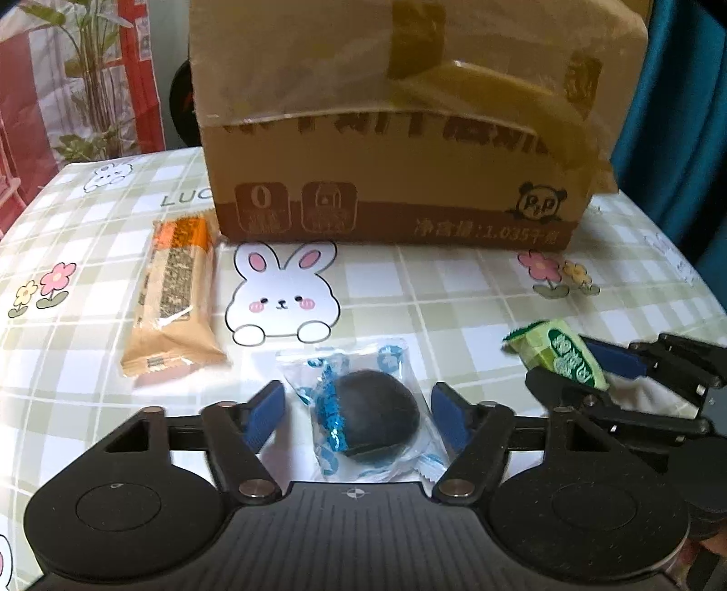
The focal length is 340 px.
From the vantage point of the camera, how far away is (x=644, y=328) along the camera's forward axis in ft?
0.714

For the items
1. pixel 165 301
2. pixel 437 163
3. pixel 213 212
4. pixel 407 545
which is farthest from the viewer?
pixel 213 212

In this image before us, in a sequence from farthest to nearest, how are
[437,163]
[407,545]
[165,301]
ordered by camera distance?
[437,163], [165,301], [407,545]

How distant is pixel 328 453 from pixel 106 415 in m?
0.132

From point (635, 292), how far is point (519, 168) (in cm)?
18.3

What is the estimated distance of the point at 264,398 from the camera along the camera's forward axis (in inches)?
4.76

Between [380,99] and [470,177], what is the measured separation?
8.1 cm

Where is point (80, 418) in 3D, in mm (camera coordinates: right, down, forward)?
(-162, 65, 141)

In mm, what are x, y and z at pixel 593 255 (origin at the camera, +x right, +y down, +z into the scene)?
(233, -51, 274)

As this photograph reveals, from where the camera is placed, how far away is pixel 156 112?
78.9 cm

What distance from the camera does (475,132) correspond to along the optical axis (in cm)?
18.1

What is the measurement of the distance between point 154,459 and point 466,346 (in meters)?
0.177

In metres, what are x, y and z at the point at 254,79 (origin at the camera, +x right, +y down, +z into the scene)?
(-0.056, -0.123, 0.148)

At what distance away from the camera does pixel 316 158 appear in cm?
19.2

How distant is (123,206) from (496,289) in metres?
0.349

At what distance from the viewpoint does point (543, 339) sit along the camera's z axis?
0.182m

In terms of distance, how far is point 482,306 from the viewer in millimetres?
220

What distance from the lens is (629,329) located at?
21.7cm

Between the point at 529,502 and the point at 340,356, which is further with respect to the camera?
the point at 340,356

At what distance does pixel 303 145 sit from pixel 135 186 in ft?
0.792

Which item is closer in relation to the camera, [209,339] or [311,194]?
[209,339]

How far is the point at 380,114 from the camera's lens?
6.77 inches

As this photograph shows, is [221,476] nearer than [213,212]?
Yes
